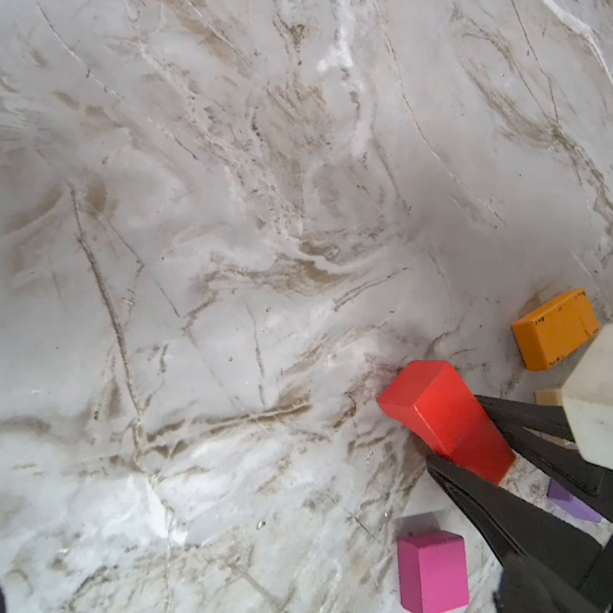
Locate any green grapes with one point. Not in the image.
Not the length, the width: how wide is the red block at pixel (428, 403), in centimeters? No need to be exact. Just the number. 3
